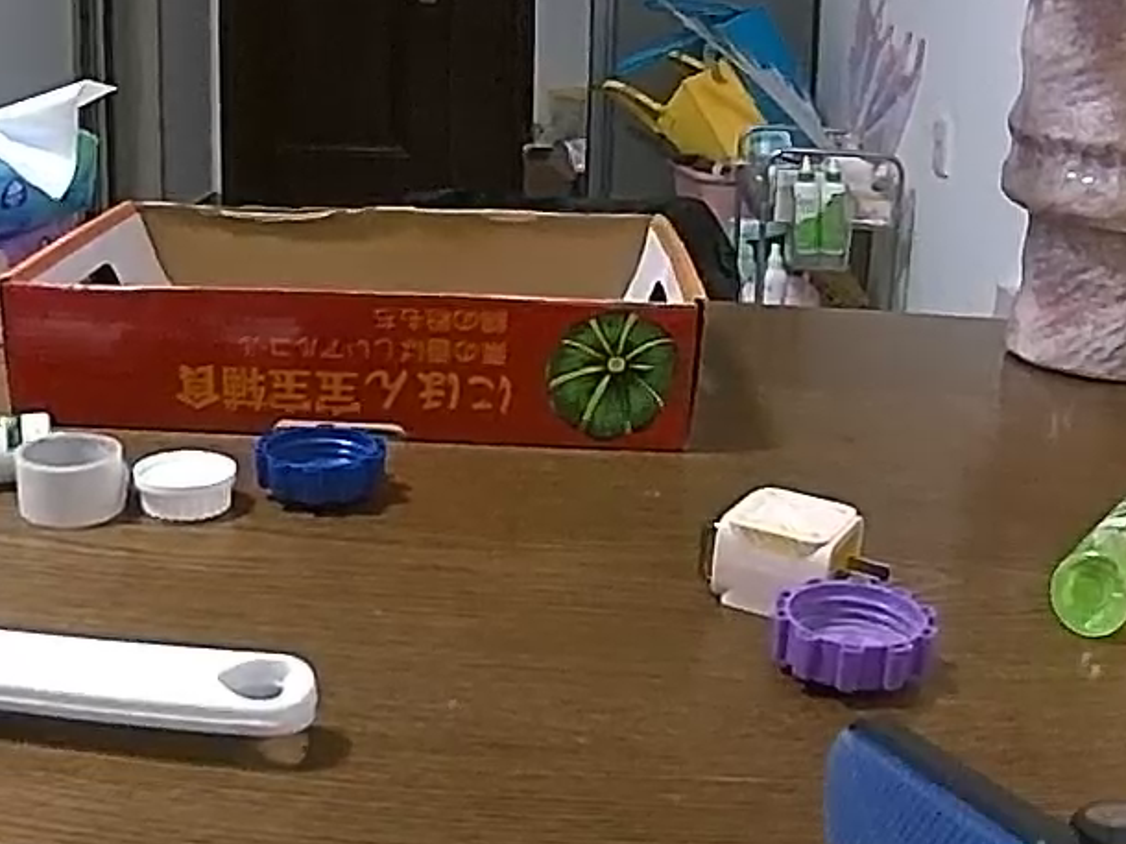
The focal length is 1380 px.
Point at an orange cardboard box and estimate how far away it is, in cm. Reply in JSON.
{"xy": [170, 314], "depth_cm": 62.0}
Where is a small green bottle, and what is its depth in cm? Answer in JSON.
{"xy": [1102, 582], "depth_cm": 44.1}
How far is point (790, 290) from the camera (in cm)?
227.8
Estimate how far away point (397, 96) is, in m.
4.98
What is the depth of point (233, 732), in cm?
37.2
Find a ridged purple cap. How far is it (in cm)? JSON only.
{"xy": [837, 632], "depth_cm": 40.6}
